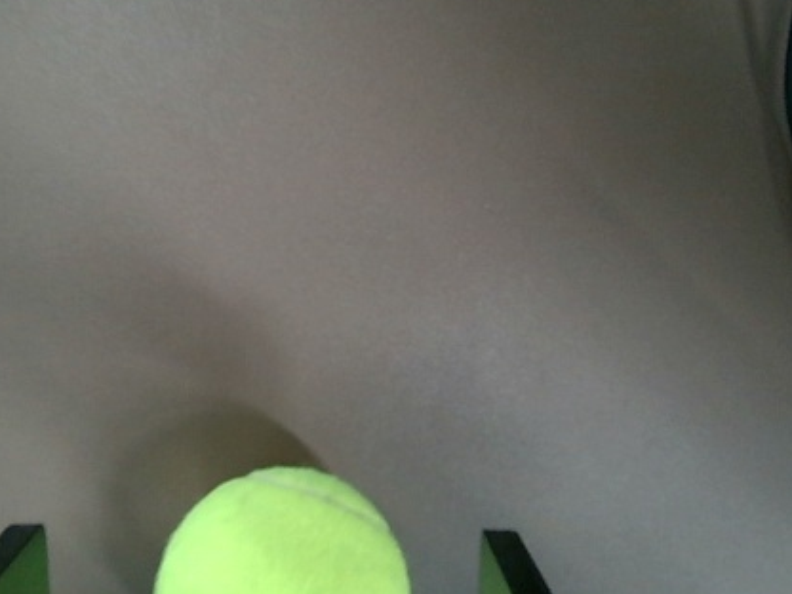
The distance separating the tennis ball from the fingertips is 10 mm.
